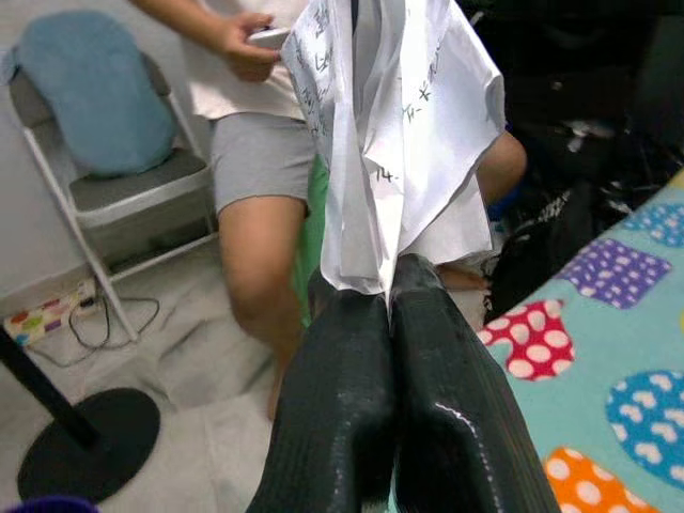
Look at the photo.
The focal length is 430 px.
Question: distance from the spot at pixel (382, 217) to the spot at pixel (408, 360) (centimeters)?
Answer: 3.3 cm.

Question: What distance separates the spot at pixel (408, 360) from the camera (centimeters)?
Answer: 6.4 cm.

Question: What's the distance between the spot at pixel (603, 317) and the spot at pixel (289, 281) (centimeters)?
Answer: 44.5 cm.

